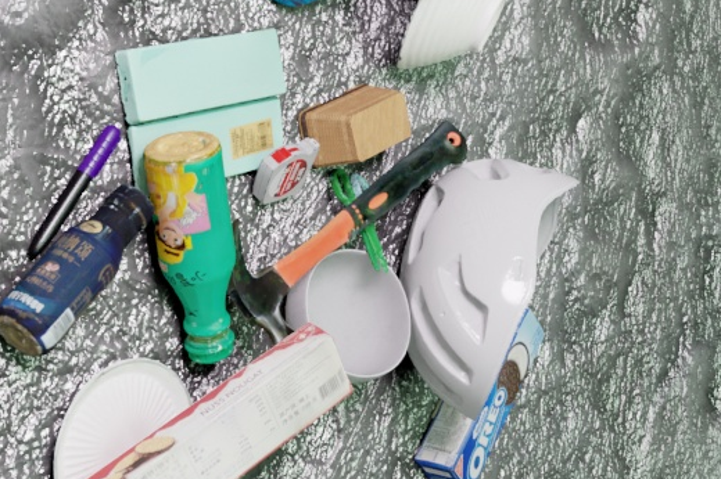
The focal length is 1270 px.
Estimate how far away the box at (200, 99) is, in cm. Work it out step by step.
Edge pixels: (124, 114), (285, 90)
True size across the line of sight ≈ 15.0 cm
Size in pixels = √((285 - 124)² + (114 - 90)²) = 163 px
Depth = focal length · true size / size in pixels = 1270 · 15.0 / 163 = 116.9 cm
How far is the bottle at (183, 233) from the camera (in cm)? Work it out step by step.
Edge pixels: (178, 132), (214, 363)
True size across the line of sight ≈ 20.7 cm
Size in pixels = √((214 - 178)² + (363 - 132)²) = 234 px
Depth = focal length · true size / size in pixels = 1270 · 20.7 / 234 = 112.3 cm
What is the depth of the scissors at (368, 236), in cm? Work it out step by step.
Edge pixels: (339, 167), (385, 271)
True size across the line of sight ≈ 11.7 cm
Size in pixels = √((385 - 339)² + (271 - 167)²) = 114 px
Depth = focal length · true size / size in pixels = 1270 · 11.7 / 114 = 130.3 cm
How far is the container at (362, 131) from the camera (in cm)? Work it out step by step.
Edge pixels: (303, 135), (402, 93)
True size across the line of sight ≈ 11.0 cm
Size in pixels = √((402 - 303)² + (135 - 93)²) = 108 px
Depth = focal length · true size / size in pixels = 1270 · 11.0 / 108 = 129.4 cm
